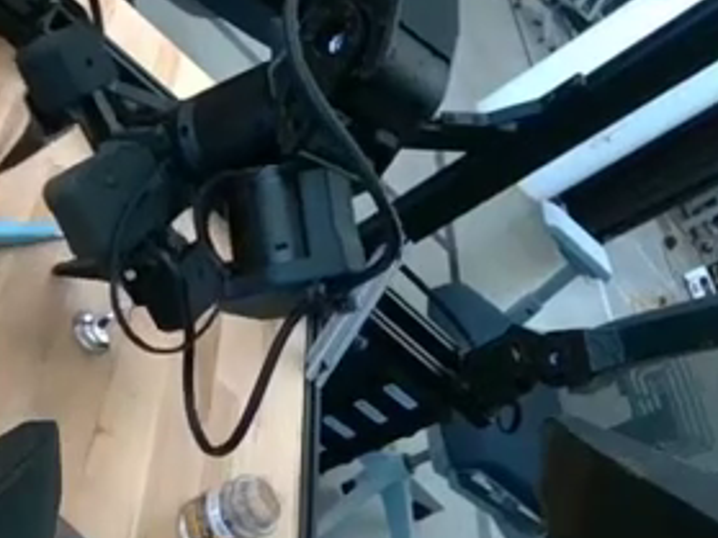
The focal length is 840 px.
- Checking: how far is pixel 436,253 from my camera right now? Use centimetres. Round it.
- Approx. 353 centimetres
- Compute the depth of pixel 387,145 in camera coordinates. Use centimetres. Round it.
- Approx. 42 centimetres
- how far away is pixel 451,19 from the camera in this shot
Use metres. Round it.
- Approx. 0.42 metres
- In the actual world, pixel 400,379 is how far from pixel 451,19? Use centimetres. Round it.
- Approx. 50 centimetres
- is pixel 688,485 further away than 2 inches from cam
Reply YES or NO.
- YES
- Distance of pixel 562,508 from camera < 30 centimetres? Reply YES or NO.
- YES
